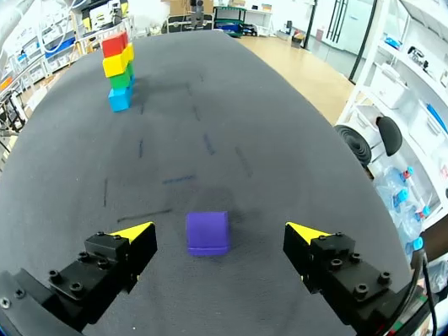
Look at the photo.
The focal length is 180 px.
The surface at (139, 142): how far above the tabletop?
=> 0.000 m
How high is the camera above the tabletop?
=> 0.158 m
